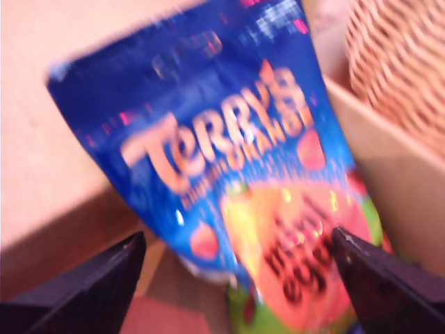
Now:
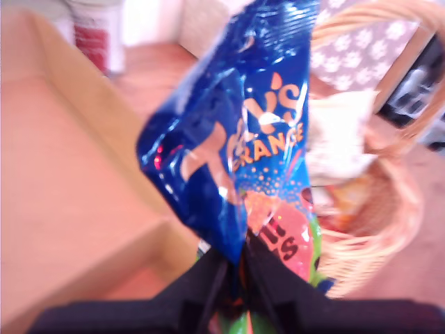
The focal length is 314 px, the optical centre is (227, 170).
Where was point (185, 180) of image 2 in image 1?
moved
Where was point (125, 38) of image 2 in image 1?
out of view
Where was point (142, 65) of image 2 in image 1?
out of view
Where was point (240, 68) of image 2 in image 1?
moved
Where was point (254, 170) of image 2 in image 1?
moved
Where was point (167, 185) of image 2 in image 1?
moved
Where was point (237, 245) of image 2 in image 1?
on the gripper
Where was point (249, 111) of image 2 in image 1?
moved
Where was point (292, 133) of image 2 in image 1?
moved
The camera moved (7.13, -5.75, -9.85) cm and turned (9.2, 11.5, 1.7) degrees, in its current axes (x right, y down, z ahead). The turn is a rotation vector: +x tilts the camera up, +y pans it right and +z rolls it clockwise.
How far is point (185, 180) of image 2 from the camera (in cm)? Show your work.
In image 1: it moved, so can't triangulate
Depth ≈ 9.6 cm
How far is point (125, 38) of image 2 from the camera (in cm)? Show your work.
In image 1: out of view, so can't triangulate
Depth ≈ 58.9 cm
